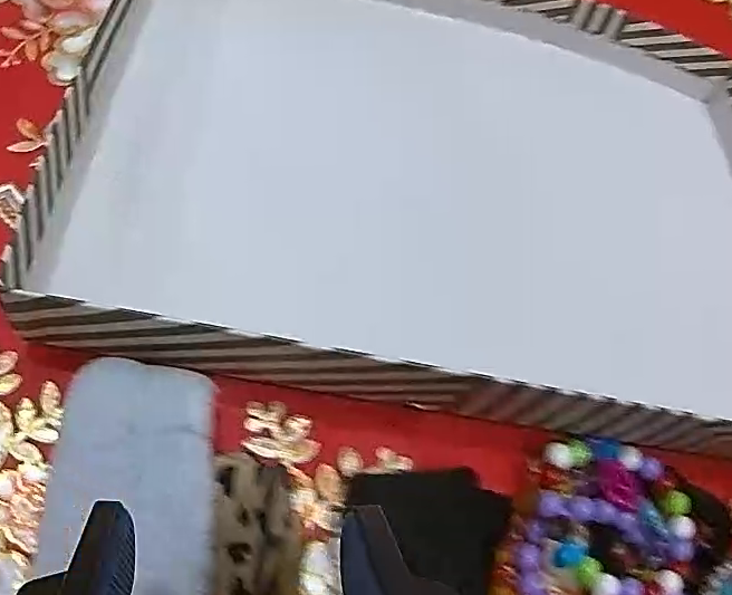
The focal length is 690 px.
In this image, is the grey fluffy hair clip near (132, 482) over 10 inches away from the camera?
nope
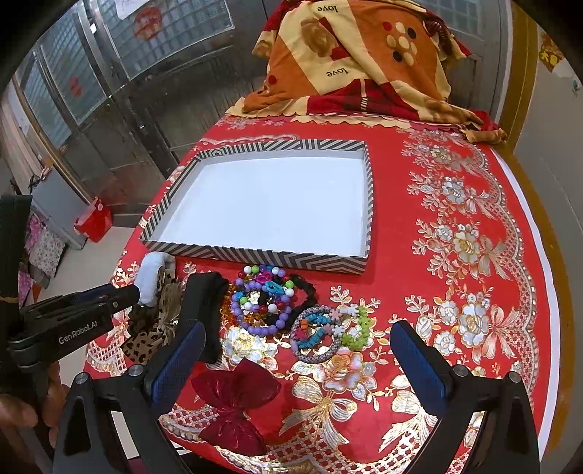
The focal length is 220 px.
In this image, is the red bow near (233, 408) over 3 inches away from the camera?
yep
